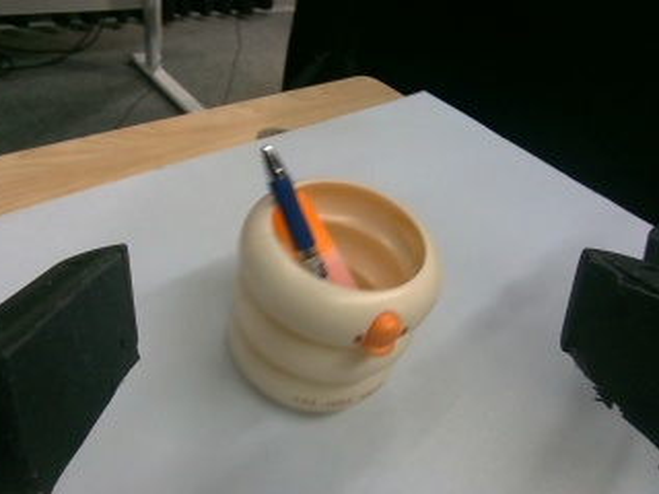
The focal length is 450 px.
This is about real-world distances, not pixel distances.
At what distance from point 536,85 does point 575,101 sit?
0.319 ft

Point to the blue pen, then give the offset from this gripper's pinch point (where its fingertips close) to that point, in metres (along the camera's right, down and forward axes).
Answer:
(293,210), offset (-0.022, -0.025, 0.105)

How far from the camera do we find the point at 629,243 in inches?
18.25

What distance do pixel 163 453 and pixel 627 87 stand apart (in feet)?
3.387

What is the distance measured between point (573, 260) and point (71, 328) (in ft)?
1.445

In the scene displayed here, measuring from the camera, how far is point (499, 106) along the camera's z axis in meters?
1.120

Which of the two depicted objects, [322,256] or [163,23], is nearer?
[322,256]

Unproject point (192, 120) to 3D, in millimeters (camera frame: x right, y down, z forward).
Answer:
(-148, -137, 474)

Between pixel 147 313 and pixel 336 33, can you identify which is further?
pixel 336 33

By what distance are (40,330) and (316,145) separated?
41.5 centimetres

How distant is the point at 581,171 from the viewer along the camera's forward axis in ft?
3.297

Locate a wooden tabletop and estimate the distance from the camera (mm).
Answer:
(77, 163), 384 mm

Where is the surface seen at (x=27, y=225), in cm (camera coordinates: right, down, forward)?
(-20.9, -1.5, 29.7)

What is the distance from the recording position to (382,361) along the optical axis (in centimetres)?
22.4

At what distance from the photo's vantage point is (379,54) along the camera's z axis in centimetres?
141.8

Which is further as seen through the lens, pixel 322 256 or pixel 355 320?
pixel 322 256

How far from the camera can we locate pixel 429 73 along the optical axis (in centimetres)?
127.7

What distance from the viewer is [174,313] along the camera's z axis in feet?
0.906

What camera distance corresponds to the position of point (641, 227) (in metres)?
0.494
